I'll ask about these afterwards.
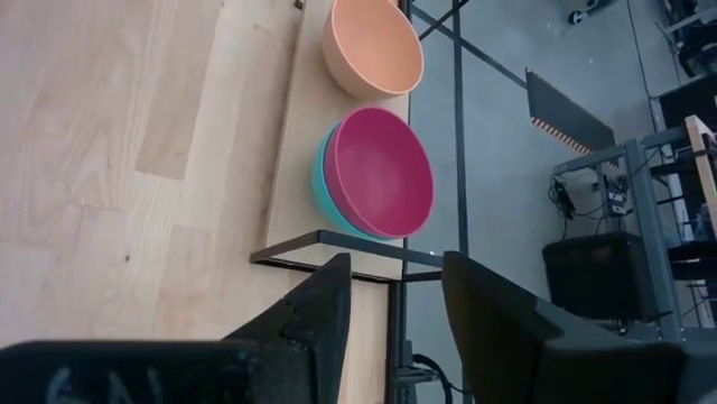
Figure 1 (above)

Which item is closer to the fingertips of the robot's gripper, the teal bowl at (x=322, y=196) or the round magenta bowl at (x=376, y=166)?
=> The teal bowl.
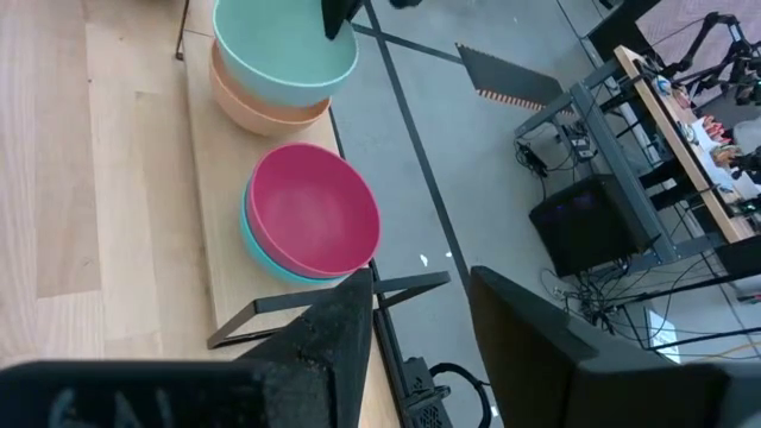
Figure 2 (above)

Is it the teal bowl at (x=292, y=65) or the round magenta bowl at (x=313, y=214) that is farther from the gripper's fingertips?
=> The teal bowl.
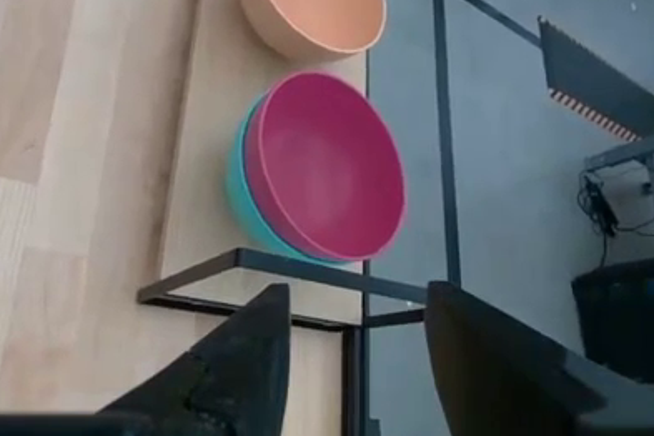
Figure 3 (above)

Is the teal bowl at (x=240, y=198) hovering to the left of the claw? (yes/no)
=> Yes.
